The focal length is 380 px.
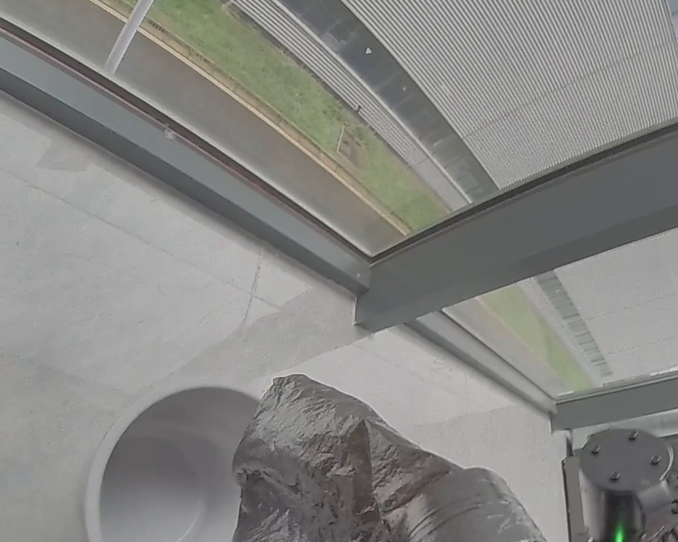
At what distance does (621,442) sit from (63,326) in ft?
1.938

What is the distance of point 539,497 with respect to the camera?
123.4 cm

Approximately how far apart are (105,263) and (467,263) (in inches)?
23.12

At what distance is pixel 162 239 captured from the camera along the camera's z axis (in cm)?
57.1

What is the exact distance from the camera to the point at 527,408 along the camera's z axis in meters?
1.389

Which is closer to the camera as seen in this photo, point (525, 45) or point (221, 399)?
point (221, 399)

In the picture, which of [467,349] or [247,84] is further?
[467,349]

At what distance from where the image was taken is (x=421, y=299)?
0.710 meters

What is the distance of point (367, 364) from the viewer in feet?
2.606

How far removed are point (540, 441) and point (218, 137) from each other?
167.1 centimetres

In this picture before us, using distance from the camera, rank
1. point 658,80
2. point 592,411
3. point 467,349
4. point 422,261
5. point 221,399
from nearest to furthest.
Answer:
point 221,399
point 658,80
point 422,261
point 467,349
point 592,411

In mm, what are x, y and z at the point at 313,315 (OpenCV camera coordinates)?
(-51, 85, 738)

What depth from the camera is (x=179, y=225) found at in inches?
23.61

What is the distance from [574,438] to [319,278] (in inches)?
71.32

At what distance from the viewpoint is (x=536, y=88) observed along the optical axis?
0.520m

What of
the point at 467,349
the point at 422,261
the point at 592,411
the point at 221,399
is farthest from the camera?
the point at 592,411

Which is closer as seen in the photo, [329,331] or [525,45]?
[525,45]

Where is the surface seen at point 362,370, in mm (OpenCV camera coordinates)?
(47, 210, 777)

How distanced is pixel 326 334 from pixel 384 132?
390mm

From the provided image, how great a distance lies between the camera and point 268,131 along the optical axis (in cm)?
63.6

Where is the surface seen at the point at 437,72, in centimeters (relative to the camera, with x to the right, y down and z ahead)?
(13.6, -29.9, 52.9)

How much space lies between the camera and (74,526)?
1.093 feet

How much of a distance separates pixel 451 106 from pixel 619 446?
537mm
